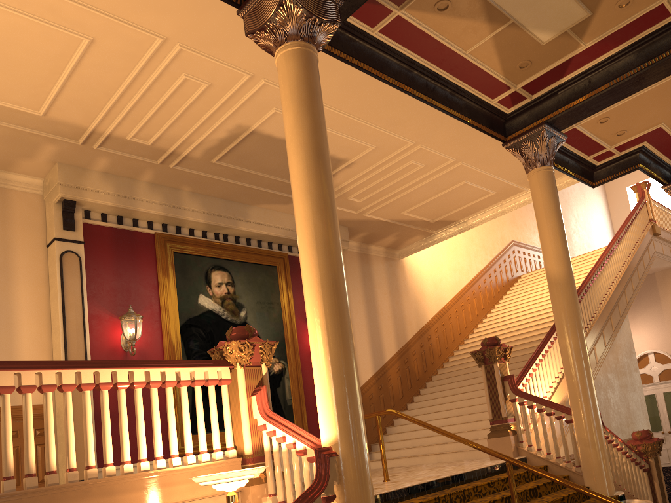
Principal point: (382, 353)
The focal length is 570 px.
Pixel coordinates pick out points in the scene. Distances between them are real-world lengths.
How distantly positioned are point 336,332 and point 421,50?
3782mm

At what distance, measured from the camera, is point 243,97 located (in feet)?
22.3

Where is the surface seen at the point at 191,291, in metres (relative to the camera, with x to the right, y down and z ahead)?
(-3.02, -0.98, 9.04)

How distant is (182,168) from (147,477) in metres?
5.35

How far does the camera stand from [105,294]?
26.5 feet

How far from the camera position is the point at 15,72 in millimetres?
5848

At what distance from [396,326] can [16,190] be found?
24.7 feet

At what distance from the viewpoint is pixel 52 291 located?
25.2ft

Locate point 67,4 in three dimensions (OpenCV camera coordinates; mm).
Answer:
(-2849, -3131, 5112)

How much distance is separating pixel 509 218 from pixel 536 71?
431 inches

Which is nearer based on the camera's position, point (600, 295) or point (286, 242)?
point (286, 242)

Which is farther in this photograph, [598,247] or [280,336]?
[598,247]

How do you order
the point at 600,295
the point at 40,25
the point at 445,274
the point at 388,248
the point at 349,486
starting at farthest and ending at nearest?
the point at 445,274 → the point at 388,248 → the point at 600,295 → the point at 40,25 → the point at 349,486

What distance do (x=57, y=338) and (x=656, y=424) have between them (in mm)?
15957

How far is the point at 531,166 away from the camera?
7.86 m

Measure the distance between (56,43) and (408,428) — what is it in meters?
8.39

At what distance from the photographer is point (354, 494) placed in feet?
13.7

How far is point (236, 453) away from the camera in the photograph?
5162 millimetres

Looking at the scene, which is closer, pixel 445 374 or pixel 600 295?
pixel 600 295

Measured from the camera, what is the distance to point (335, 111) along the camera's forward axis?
7333 millimetres

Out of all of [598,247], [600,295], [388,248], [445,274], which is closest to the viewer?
[600,295]

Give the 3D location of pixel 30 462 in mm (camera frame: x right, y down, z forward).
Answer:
(-2390, 749, 3907)

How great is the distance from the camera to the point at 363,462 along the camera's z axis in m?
4.25
